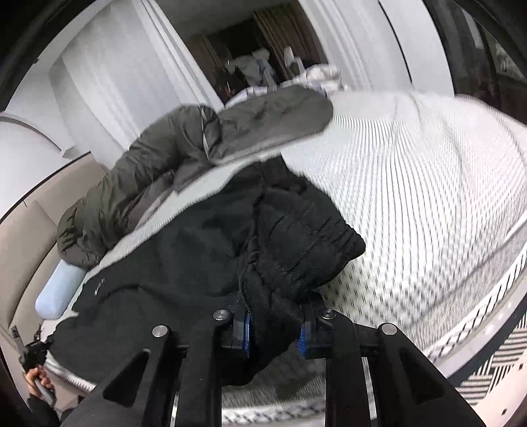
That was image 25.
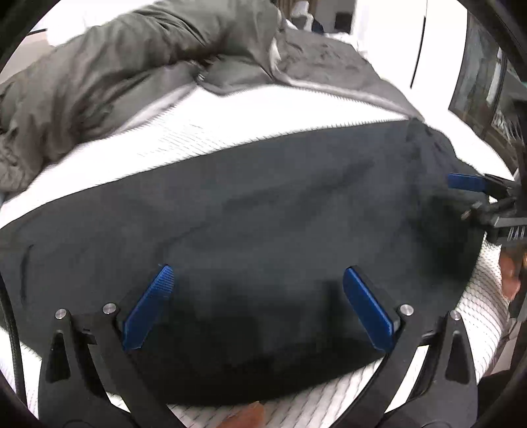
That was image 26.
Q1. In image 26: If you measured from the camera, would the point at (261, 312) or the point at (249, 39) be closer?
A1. point at (261, 312)

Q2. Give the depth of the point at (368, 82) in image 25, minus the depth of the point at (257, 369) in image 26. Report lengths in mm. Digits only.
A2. 1469

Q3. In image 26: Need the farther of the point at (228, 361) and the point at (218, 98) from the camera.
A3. point at (218, 98)

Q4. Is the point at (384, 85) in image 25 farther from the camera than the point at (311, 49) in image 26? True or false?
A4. True

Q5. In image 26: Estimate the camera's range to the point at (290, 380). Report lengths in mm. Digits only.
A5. 100

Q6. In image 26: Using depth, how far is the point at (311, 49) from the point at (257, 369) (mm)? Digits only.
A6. 901

